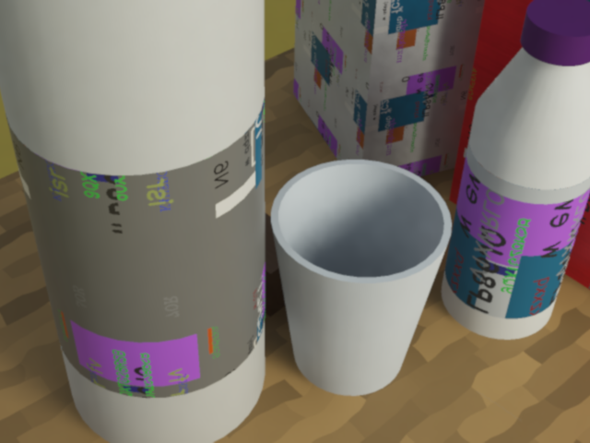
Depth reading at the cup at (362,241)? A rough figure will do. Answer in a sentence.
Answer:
I'd say 429 mm.
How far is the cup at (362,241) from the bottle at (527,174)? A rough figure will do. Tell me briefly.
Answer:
Looks like 85 mm.
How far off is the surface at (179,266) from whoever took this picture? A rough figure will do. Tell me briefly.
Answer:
Looks like 322 mm.
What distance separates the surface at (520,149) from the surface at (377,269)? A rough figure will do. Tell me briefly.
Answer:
Around 95 mm, point to point.
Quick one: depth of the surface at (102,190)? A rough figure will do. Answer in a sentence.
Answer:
The depth is 295 mm.
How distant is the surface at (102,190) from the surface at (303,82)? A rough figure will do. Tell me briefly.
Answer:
285 mm
